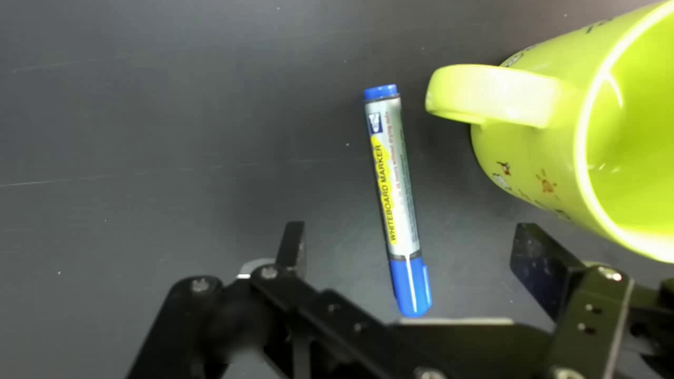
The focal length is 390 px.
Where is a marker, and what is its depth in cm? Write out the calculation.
Pixel: (382, 96)
Edges: (380, 204), (412, 199)
Apparent size = √((412 − 380)² + (204 − 199)²) = 32 px
Physical size ≈ 1.7 cm
Depth = focal length × physical size / apparent size = 390 × 1.7 / 32 = 20.7 cm
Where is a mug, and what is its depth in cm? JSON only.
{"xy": [567, 109], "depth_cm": 12.5}
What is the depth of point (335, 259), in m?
0.228
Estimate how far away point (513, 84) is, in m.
0.131
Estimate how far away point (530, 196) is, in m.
0.170
